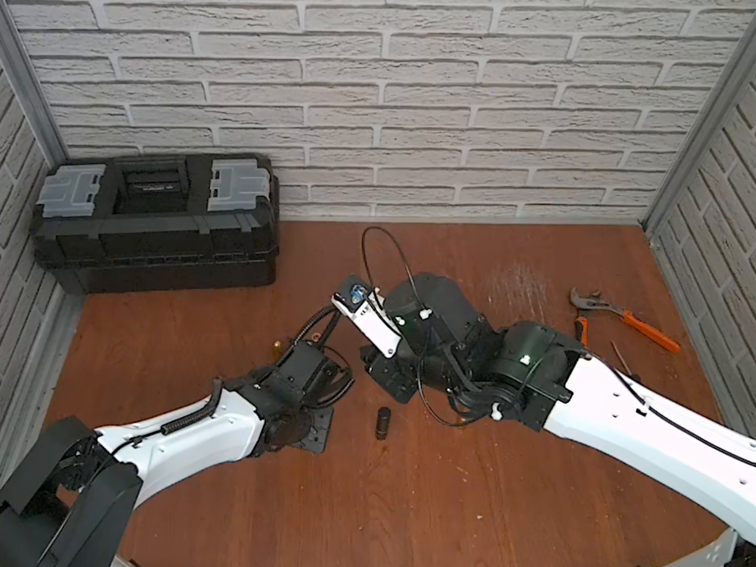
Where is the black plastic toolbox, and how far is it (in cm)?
(91, 223), 97.9 cm
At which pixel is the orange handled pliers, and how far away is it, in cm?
(581, 305), 108.9 cm
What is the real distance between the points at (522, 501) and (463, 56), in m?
0.715
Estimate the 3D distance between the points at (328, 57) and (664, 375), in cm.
78.4
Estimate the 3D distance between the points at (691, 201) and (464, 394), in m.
0.885
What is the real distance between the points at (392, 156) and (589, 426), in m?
0.781
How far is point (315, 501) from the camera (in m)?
0.870
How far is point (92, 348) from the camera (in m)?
1.038
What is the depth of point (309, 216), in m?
1.266
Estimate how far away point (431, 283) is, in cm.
53.9
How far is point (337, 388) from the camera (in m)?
0.771
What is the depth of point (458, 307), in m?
0.529
